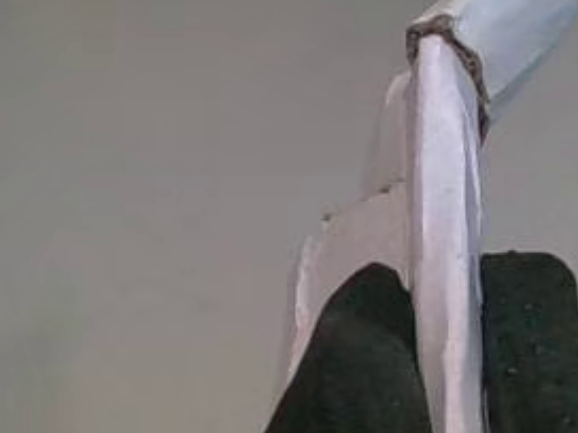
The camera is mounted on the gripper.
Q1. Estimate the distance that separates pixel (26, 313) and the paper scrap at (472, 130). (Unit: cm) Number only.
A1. 27.3

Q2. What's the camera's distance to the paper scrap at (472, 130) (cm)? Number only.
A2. 9.4

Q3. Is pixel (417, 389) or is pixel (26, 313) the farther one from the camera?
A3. pixel (26, 313)

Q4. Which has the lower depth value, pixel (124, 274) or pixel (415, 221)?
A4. pixel (415, 221)

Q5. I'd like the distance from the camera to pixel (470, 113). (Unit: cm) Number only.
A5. 9.7

